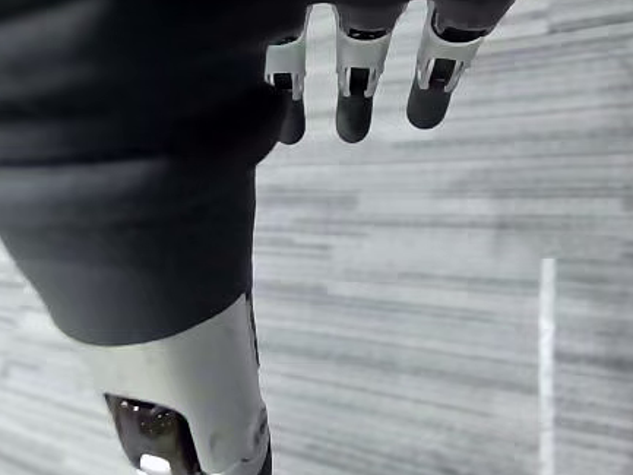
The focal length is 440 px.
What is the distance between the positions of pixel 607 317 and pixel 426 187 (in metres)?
0.258

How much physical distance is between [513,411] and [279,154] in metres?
0.489

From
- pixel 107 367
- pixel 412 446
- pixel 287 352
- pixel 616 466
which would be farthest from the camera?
pixel 287 352

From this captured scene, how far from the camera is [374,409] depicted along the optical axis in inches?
22.04

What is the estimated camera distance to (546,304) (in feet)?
1.680

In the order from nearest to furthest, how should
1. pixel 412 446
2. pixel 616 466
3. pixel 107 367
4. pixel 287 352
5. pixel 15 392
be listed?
pixel 107 367 → pixel 616 466 → pixel 412 446 → pixel 287 352 → pixel 15 392

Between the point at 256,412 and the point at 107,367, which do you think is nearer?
the point at 107,367

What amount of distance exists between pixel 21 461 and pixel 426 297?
2.498ft

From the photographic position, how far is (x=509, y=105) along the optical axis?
1.916 ft

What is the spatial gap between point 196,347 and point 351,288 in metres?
0.554

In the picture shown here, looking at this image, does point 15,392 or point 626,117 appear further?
point 15,392

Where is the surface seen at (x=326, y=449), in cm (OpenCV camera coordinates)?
(1.3, 27.0, 57.0)

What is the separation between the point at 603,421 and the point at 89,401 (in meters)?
0.744

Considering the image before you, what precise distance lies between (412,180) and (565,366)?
0.290 meters

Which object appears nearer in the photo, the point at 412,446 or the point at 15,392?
the point at 412,446

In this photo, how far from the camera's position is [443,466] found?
0.512m

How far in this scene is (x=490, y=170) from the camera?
0.575 m

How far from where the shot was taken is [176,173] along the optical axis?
49mm

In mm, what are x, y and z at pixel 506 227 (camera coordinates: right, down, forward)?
(236, -13, 550)

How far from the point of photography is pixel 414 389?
21.51 inches

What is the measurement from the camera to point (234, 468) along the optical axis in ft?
0.291

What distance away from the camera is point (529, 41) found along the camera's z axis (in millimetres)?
593

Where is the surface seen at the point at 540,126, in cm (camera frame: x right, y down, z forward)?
(28.5, -14.2, 56.3)
